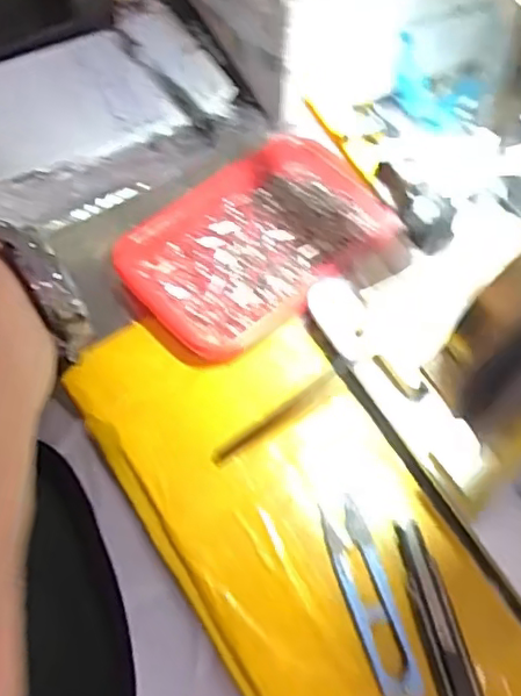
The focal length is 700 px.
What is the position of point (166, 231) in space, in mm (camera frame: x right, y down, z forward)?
(-59, -74, 442)

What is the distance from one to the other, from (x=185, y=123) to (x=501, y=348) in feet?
1.216

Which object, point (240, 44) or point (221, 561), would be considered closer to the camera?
point (221, 561)

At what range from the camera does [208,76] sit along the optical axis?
1.752ft

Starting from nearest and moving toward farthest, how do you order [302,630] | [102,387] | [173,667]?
[302,630] → [102,387] → [173,667]

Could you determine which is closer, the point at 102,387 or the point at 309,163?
the point at 102,387

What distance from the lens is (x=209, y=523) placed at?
1.195 feet

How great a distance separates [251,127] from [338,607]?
1.132 feet

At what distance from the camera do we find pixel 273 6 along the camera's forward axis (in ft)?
1.367

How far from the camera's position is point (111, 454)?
38.9cm

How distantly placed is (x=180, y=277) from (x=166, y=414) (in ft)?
0.307

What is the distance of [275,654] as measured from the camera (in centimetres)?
33.5

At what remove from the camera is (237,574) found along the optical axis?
352 mm

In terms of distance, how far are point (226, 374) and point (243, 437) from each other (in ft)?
0.130

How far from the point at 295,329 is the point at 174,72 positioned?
254 millimetres

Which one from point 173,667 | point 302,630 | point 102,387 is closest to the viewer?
point 302,630

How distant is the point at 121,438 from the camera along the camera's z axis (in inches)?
15.35

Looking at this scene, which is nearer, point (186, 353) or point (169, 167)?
point (186, 353)

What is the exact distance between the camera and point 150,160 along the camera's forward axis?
0.497m

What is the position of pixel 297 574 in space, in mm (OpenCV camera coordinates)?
(19, 112, 352)

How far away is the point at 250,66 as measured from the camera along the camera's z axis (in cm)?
49.5

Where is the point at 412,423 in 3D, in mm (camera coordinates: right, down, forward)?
(82, 40, 375)

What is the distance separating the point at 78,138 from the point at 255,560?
0.333 metres
